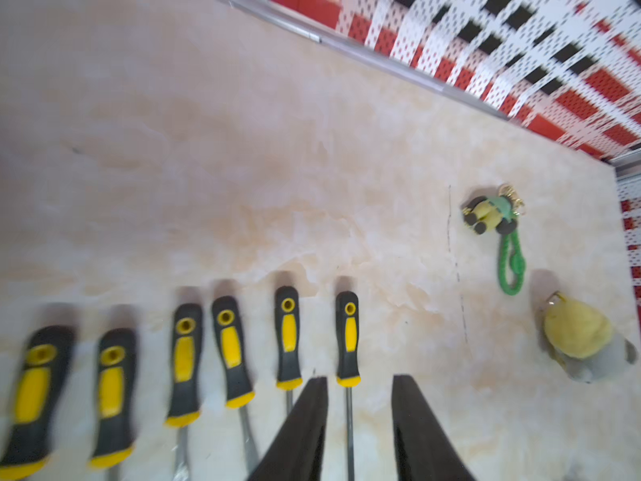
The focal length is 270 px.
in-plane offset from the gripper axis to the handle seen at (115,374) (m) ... 0.12 to the left and 0.03 down
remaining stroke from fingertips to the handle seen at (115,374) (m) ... 0.03
